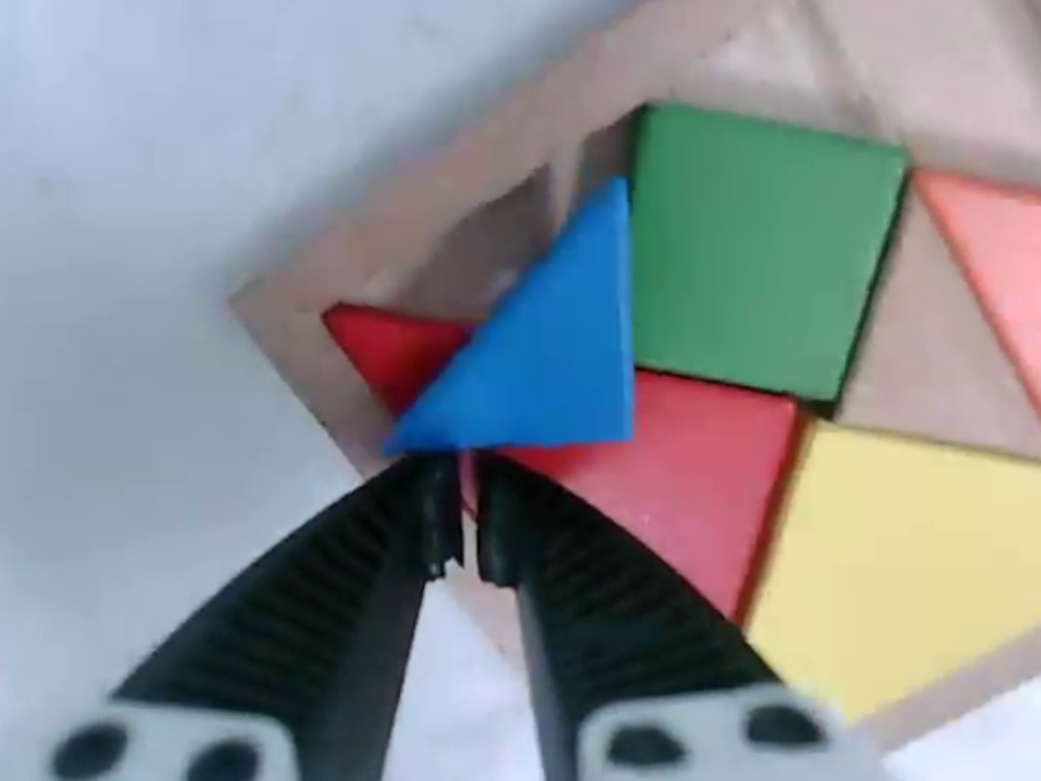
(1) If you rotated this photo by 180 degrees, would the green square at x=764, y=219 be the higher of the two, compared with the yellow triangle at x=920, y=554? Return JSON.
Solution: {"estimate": "no"}
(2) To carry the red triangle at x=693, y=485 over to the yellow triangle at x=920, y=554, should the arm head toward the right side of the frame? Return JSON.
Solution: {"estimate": "yes"}
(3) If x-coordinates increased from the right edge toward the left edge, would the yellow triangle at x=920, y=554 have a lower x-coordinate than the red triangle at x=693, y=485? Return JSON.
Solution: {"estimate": "yes"}
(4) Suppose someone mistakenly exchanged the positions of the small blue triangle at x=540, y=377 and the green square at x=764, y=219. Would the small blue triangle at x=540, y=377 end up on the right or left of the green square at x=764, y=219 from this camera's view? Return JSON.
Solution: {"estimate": "right"}
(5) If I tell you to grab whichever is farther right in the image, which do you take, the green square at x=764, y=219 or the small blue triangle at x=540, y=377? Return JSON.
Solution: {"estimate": "the green square"}
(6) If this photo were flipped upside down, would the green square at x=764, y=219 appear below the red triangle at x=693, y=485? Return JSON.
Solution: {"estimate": "yes"}
